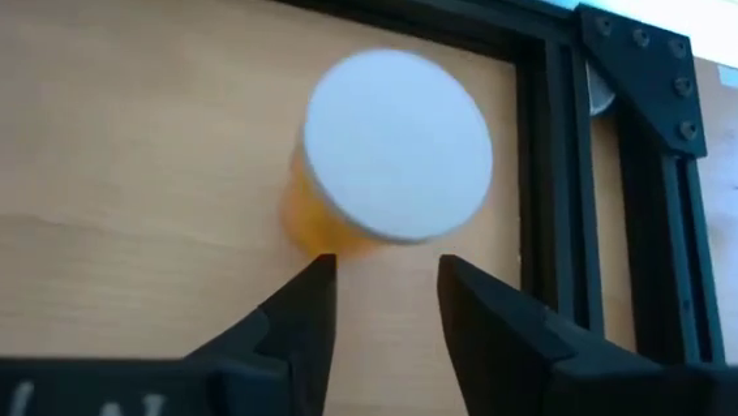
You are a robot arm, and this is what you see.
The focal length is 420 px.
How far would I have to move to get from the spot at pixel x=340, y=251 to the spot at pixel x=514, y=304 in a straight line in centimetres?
roughly 6.6 centimeters
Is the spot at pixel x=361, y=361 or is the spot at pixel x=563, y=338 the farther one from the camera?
the spot at pixel x=361, y=361
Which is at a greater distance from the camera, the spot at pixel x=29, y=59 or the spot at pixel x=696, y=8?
the spot at pixel x=696, y=8
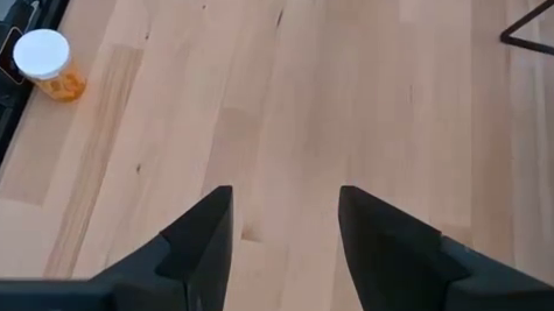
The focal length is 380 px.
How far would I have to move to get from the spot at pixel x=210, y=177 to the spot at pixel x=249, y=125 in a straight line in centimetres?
roughly 6.9 centimeters
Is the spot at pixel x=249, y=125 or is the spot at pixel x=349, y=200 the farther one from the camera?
the spot at pixel x=249, y=125
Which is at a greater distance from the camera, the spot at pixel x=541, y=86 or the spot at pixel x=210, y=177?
the spot at pixel x=541, y=86
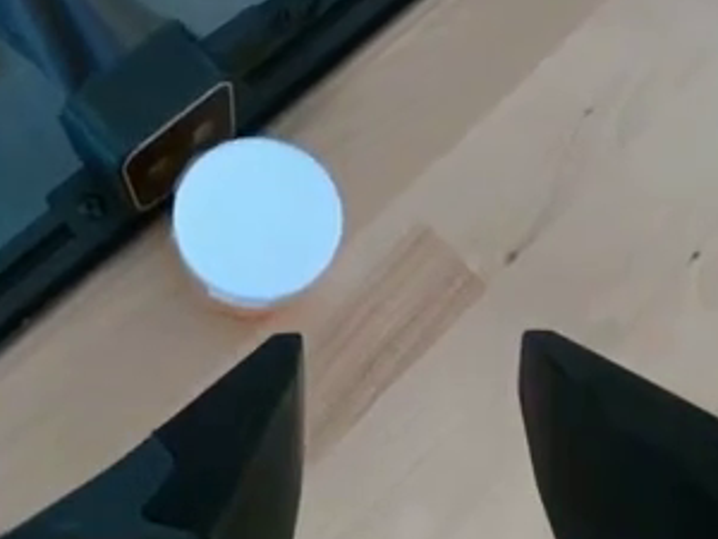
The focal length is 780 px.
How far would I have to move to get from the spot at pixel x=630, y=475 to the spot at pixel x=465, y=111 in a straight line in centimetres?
roughly 23.7 centimeters
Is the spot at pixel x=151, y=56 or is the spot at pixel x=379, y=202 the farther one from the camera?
the spot at pixel x=379, y=202
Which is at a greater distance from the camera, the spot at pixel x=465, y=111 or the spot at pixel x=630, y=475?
the spot at pixel x=465, y=111
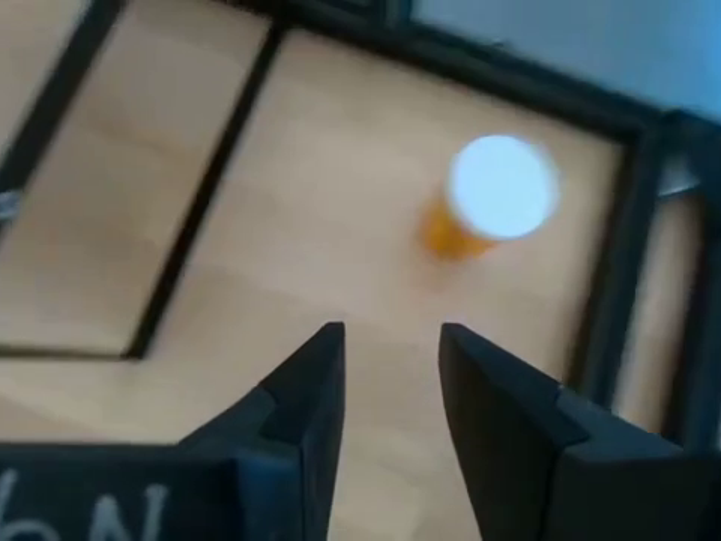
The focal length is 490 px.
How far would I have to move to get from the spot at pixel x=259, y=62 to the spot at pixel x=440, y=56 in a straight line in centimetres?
roughly 10.3 centimeters
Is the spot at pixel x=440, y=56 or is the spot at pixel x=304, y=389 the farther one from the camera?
the spot at pixel x=440, y=56
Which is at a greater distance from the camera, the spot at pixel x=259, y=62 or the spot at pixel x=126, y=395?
the spot at pixel x=259, y=62
